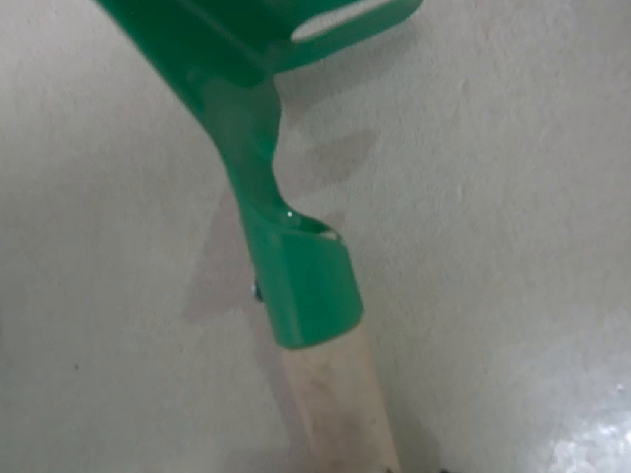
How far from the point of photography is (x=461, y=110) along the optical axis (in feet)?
0.299

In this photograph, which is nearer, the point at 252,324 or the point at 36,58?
the point at 252,324

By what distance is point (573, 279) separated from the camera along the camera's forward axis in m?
0.082

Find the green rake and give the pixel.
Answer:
(310, 284)

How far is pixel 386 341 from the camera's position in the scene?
95mm

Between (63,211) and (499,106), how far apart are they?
11.8 cm

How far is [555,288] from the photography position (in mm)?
84

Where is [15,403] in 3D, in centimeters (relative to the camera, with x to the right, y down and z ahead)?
(-8.8, 4.7, 12.9)

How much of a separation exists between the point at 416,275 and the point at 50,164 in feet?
0.345

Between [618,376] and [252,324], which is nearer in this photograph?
[618,376]

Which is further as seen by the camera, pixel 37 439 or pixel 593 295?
pixel 37 439

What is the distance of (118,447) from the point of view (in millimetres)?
117

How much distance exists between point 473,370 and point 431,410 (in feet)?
0.045

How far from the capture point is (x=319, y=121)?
10.1cm

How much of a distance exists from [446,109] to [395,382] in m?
0.062

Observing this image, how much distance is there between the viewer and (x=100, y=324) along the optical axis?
12.0 cm

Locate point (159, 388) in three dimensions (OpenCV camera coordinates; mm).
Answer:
(-42, 39, 114)

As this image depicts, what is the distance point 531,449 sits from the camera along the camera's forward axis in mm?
84
